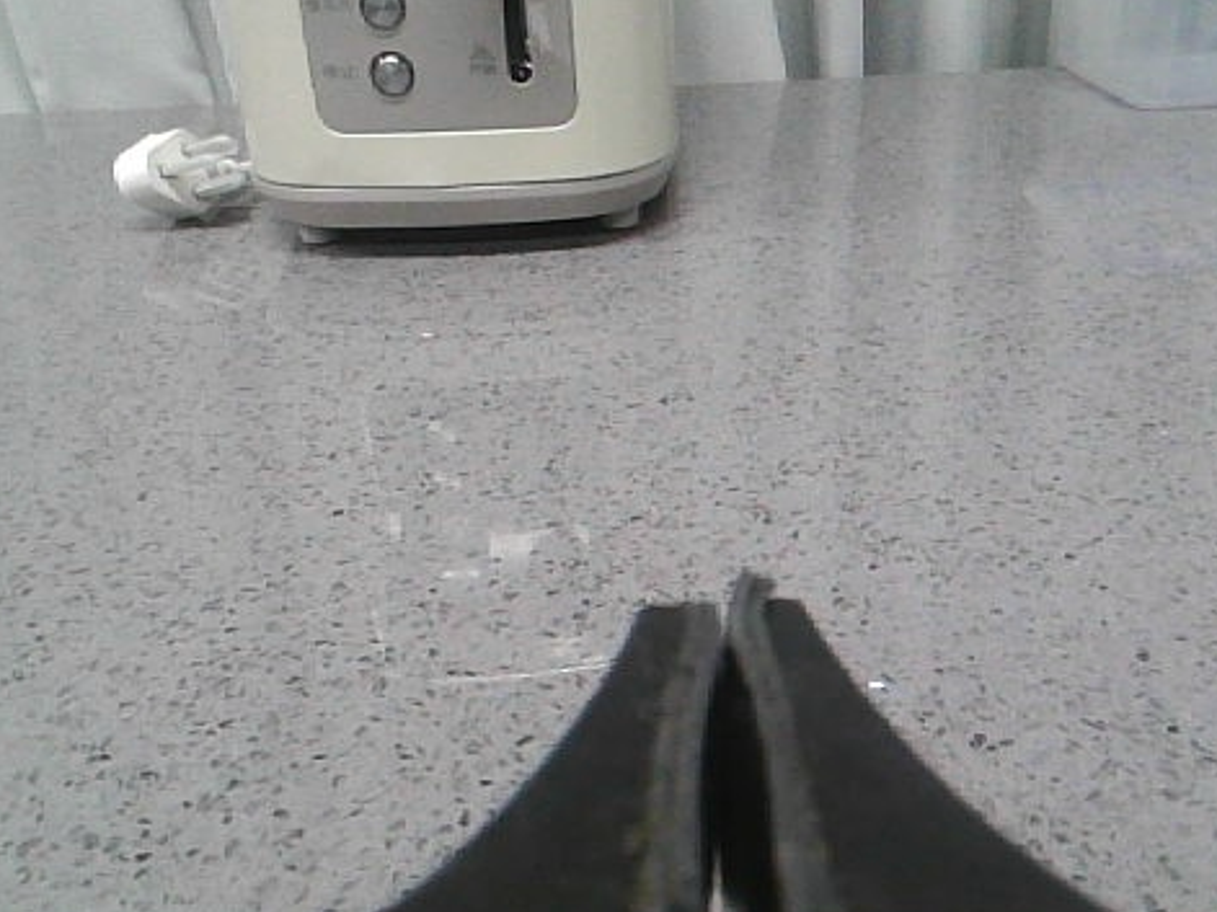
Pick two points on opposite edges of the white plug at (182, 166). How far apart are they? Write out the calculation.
True size ≈ 3.4 cm
Edge pixels: (182, 130), (182, 223)
Apparent size = 223 − 130 = 93 px
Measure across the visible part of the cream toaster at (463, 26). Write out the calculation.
True size ≈ 14.7 cm
Edge pixels: (218, 37), (670, 18)
Apparent size = √((670 − 218)² + (37 − 18)²) = 452 px
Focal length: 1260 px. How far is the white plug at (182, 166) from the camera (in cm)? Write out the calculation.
Depth = focal length × true size ÷ apparent size = 1260 × 3.4 ÷ 93 = 46.1 cm
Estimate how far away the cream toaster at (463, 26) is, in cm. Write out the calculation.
Depth = focal length × true size ÷ apparent size = 1260 × 14.7 ÷ 452 = 41.0 cm
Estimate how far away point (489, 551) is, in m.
0.27
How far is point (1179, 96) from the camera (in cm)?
58.7
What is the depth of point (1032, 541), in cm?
27.0
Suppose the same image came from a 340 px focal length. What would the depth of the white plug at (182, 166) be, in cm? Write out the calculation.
Depth = focal length × true size ÷ apparent size = 340 × 3.4 ÷ 93 = 12.4 cm
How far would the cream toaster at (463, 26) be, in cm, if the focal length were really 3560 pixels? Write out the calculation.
Depth = focal length × true size ÷ apparent size = 3560 × 14.7 ÷ 452 = 115.8 cm
